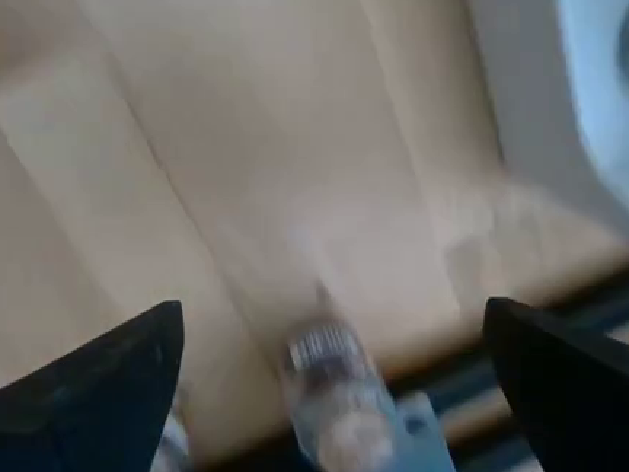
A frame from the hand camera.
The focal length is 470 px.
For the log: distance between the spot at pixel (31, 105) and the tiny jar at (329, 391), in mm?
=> around 153 mm
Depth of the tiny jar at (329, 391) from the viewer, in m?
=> around 0.173 m
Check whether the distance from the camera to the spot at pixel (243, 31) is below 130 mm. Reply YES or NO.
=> NO
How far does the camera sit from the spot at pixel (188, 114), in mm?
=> around 181 mm
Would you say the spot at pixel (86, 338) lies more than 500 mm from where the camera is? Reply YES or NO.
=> NO
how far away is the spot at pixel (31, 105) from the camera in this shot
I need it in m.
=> around 0.168 m
